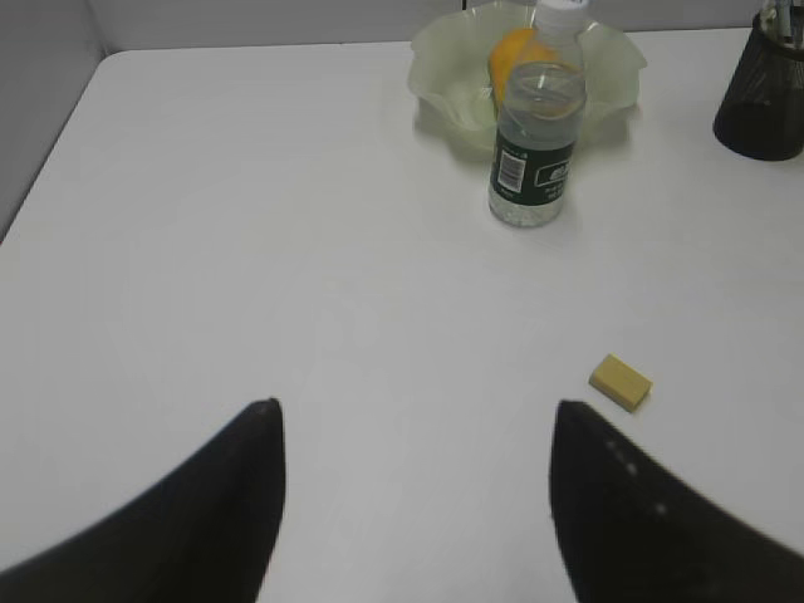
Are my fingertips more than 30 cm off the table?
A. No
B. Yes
A
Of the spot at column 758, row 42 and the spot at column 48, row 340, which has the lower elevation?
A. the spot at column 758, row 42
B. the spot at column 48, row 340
B
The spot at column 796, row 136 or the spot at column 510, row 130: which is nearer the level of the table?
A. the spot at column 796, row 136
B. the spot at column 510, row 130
A
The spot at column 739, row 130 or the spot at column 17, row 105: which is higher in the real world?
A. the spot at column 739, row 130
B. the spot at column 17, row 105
B
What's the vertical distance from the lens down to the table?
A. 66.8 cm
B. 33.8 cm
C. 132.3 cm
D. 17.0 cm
B
